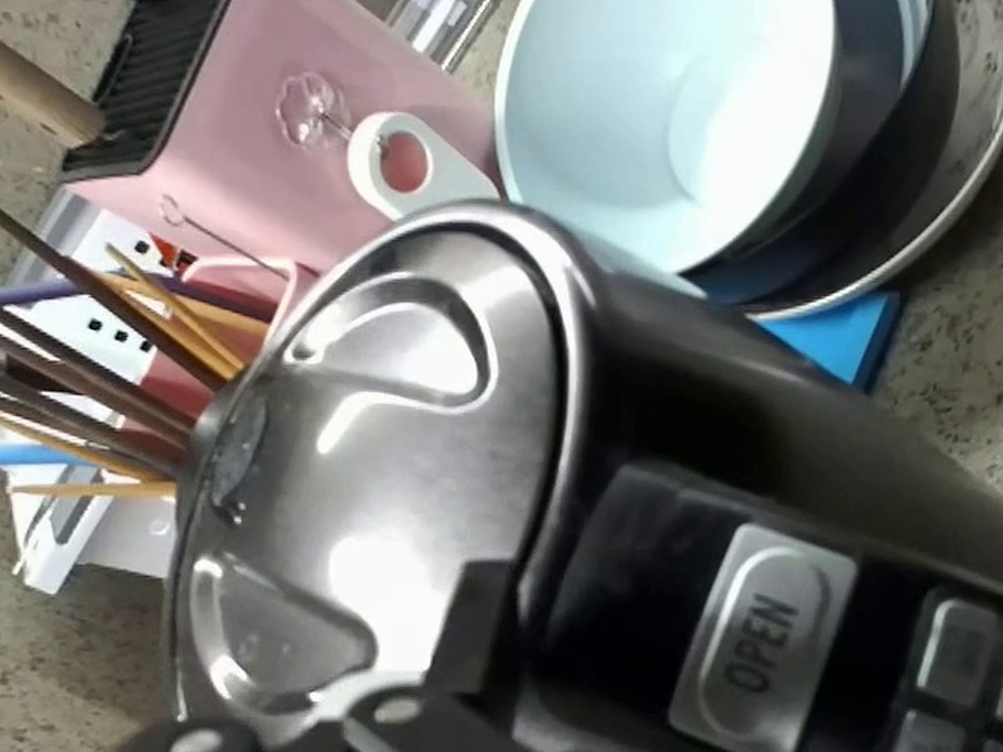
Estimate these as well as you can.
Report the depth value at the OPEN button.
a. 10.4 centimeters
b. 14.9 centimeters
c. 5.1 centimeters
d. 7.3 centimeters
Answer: b
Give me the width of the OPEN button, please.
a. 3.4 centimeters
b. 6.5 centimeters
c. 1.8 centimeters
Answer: c
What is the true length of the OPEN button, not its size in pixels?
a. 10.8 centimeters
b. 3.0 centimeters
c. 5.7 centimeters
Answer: b
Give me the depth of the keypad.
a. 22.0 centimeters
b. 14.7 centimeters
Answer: b
